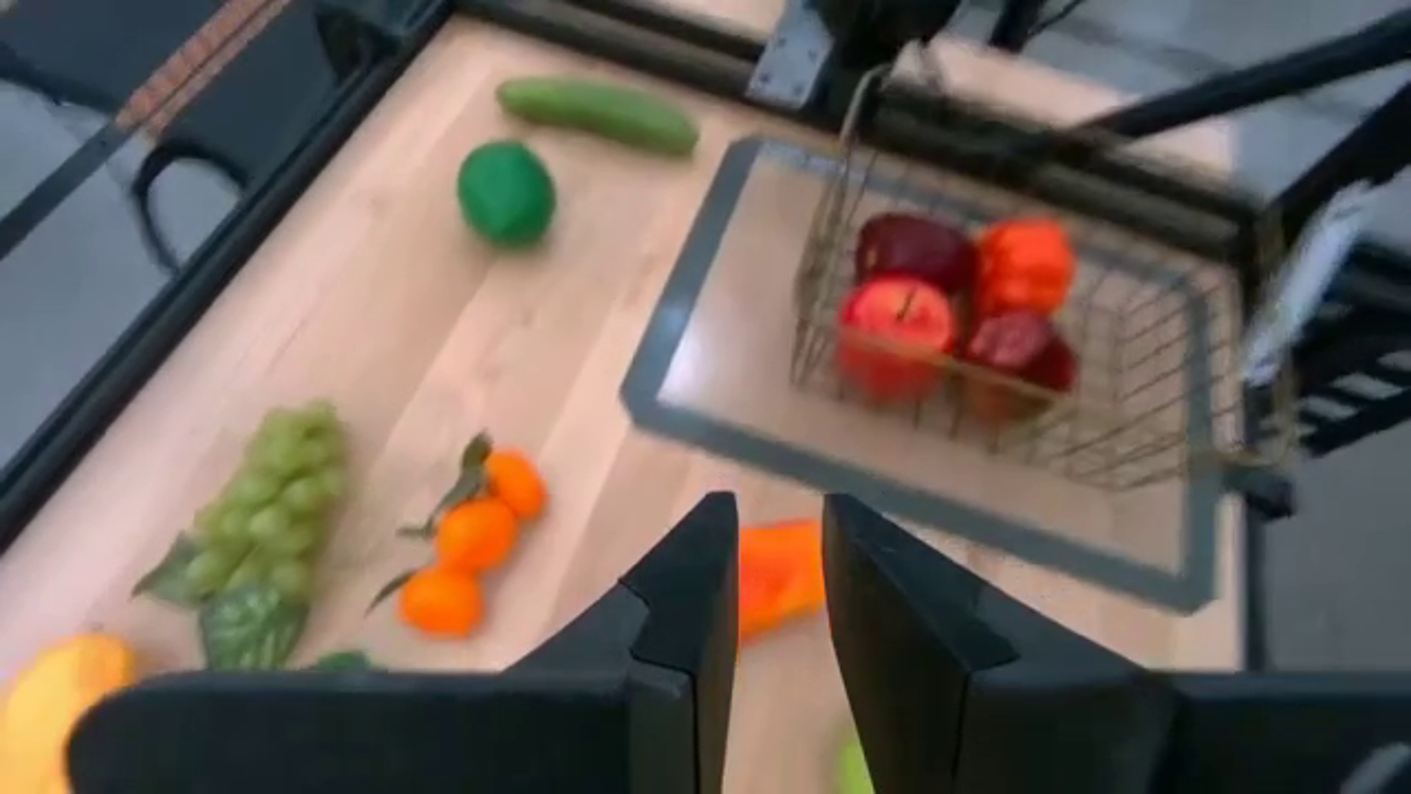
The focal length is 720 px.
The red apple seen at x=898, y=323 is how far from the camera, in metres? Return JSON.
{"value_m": 0.450}
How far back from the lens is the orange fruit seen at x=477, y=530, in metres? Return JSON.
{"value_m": 0.387}
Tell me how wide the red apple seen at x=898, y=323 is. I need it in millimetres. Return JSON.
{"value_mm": 72}
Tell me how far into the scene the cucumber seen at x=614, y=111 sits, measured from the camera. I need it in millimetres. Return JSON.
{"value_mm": 564}
